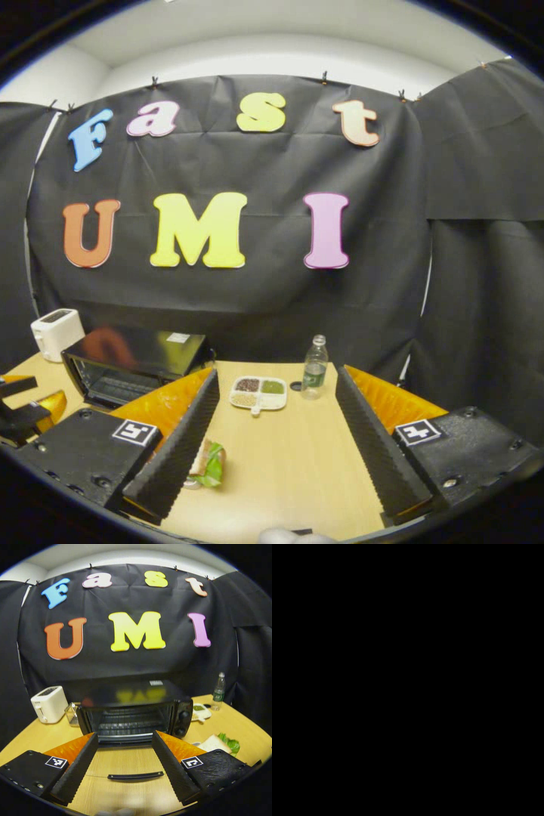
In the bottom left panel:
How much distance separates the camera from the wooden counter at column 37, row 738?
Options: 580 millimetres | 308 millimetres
308 millimetres

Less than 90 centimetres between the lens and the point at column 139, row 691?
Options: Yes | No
Yes

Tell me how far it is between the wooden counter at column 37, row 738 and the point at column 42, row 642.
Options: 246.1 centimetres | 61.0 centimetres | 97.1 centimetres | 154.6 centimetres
61.0 centimetres

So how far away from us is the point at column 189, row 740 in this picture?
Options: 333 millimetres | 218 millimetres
333 millimetres

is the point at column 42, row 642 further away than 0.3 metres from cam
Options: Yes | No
Yes

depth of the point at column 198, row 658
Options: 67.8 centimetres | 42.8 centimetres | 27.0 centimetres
67.8 centimetres

